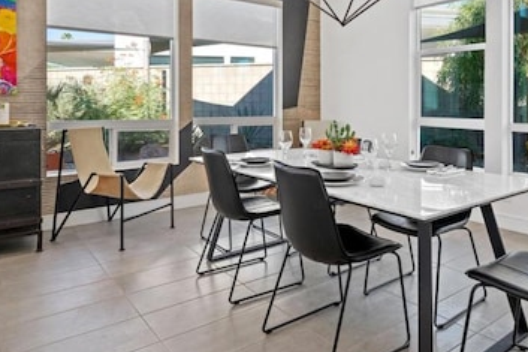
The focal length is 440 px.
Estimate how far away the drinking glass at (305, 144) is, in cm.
334.8
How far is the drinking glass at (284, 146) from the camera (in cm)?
346.2
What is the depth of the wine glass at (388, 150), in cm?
300.6
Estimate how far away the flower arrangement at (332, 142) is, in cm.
282.2
